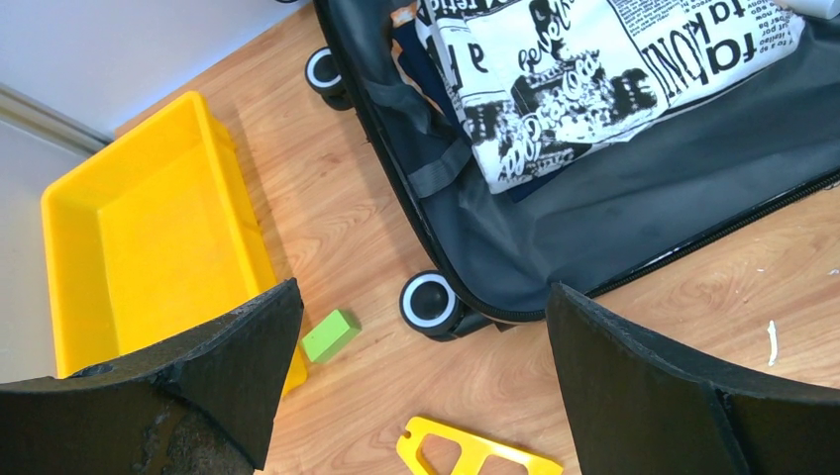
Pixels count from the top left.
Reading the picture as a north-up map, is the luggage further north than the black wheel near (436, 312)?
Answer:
yes
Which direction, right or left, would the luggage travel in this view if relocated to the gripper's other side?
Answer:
left
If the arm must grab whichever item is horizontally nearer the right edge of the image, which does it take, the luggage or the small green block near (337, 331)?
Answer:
the luggage
